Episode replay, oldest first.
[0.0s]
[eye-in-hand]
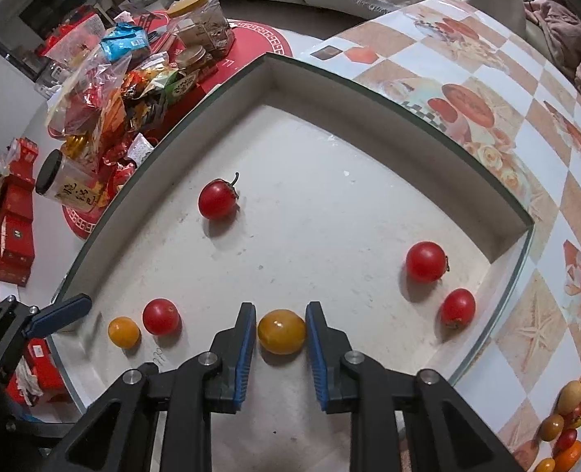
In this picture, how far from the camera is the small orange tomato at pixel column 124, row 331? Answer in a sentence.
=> The camera is 12.8 cm from the small orange tomato at pixel column 124, row 331.
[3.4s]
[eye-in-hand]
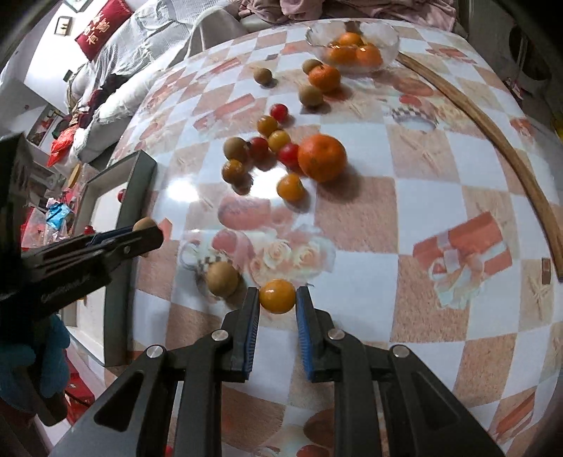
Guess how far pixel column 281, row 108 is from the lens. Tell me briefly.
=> About 19.6 cm from the camera.
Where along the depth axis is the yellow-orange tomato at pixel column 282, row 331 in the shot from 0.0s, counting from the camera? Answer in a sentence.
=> That's 11.0 cm.
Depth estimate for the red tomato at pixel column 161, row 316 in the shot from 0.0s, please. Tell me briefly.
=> Looks like 12.3 cm.
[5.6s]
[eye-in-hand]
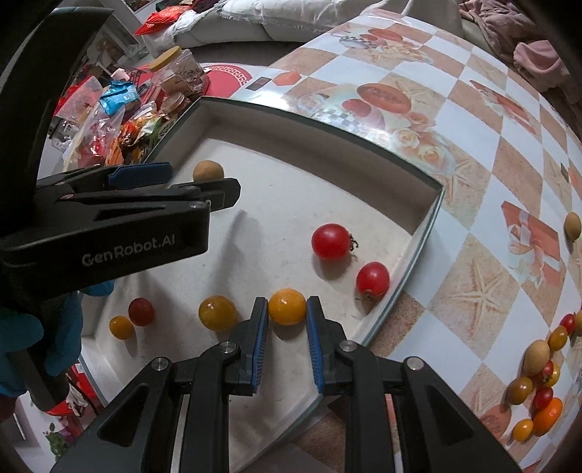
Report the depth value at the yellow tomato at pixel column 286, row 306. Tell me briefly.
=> Roughly 11.5 cm.
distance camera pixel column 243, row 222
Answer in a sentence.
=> It's 15.5 cm away.
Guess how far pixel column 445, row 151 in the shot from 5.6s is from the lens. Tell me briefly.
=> Around 13.1 cm.
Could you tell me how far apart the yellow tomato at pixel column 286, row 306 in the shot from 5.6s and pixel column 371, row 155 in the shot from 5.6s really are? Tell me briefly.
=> Around 9.9 cm, point to point.
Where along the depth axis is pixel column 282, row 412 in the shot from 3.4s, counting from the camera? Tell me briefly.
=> 13.2 cm.
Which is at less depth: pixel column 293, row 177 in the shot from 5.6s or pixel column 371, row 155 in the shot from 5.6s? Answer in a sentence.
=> Pixel column 371, row 155 in the shot from 5.6s is closest.
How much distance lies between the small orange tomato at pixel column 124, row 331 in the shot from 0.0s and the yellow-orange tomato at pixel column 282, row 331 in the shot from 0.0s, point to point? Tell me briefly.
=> approx 10.5 cm
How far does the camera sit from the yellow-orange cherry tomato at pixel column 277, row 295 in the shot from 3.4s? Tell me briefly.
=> Roughly 11.5 cm from the viewpoint.
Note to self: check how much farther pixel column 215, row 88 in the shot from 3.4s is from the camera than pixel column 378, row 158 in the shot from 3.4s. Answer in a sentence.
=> Depth difference is 11.8 cm.
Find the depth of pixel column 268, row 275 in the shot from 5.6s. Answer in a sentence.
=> Its depth is about 14.1 cm.
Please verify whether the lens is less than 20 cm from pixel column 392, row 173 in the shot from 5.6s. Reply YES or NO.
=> YES.
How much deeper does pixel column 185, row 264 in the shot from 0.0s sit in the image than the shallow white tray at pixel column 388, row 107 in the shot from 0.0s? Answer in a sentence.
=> Depth difference is 2.3 cm.
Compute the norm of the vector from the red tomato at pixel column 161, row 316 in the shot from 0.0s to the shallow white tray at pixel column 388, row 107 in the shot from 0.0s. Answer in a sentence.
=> My estimate is 17.6 cm.
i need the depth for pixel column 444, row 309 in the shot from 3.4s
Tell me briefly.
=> Close to 11.6 cm.
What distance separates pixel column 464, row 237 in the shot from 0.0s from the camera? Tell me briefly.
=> 12.7 cm, roughly.
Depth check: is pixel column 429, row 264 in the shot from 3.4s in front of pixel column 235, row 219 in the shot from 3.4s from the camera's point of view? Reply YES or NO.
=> YES.
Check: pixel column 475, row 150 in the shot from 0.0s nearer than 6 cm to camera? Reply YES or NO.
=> NO.
